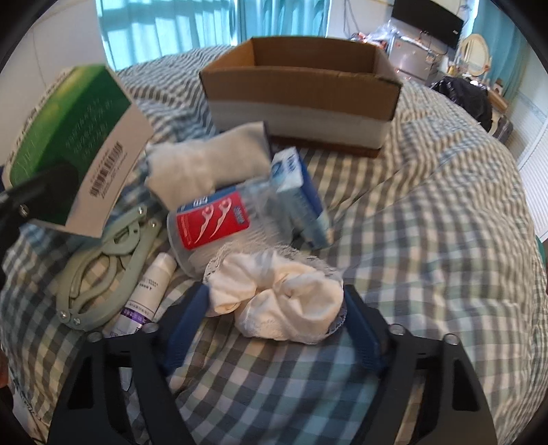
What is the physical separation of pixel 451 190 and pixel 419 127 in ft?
0.559

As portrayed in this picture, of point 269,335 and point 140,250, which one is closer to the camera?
point 269,335

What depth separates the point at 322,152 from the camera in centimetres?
23.4

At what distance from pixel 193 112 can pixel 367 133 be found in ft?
0.913

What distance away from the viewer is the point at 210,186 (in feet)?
0.604

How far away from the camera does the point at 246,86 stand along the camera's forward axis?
180mm

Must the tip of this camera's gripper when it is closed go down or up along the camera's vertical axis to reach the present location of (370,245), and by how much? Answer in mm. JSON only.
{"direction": "up", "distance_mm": 25}

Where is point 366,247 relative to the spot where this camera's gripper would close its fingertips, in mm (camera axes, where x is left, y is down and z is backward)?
(-70, -23, -19)

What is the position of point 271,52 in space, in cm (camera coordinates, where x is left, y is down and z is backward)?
(0.3, -30.0, -26.5)

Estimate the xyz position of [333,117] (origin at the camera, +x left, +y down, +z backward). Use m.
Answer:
(-0.063, -0.117, -0.192)

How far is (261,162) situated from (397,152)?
7.41 inches

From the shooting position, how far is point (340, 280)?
111mm

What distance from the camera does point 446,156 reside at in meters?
0.222

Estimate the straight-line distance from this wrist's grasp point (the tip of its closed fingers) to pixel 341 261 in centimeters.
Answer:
5.7

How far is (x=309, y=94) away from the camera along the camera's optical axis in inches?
6.84

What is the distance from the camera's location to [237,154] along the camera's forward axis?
0.618 ft

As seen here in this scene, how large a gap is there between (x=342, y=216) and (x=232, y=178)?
4.30 inches

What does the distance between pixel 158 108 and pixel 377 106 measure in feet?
1.006

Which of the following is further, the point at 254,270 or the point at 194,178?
the point at 194,178

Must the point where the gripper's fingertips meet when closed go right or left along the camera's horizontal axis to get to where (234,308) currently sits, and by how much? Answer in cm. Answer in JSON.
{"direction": "left", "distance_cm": 2.4}

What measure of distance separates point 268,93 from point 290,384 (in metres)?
0.236

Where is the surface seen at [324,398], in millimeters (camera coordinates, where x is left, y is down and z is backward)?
(-24, 77, -72)

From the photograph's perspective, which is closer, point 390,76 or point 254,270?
point 254,270

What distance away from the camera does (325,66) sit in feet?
0.883

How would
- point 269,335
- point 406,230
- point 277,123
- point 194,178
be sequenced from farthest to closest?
point 277,123, point 194,178, point 406,230, point 269,335

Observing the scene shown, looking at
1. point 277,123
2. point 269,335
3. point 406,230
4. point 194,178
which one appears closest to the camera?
point 269,335

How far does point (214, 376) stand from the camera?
0.101m
